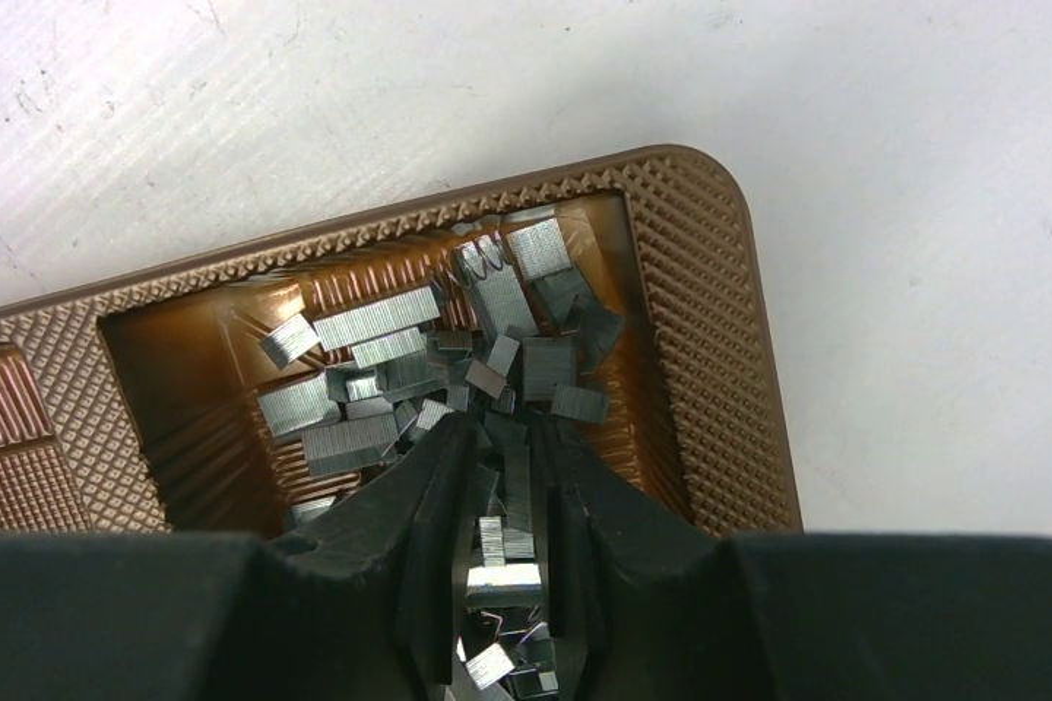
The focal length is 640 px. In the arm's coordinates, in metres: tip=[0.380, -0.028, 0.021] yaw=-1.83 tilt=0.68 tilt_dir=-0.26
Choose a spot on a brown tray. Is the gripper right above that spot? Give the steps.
Brown tray: pixel (85, 424)
Spot straight below the gripper: (504, 417)
Gap right in the image: about -0.076 m
Gap up in the image: about 0.011 m
Image right, in the arm's axes = (cos(yaw), sin(yaw)) = (cos(-1.83), sin(-1.83)) = (-0.256, -0.967)
Image up, in the arm's axes = (-sin(yaw), cos(yaw)) = (0.967, -0.256)
Move = gap right * image right + gap up * image up = -0.076 * (-0.256, -0.967) + 0.011 * (0.967, -0.256) = (0.030, 0.071) m
Target = tip + move = (0.380, -0.028) + (0.030, 0.071) = (0.410, 0.043) m
Distance to move = sqrt(0.030^2 + 0.071^2) = 0.077 m
Lined up (within 0.02 m)? 0.077 >= 0.02, so no
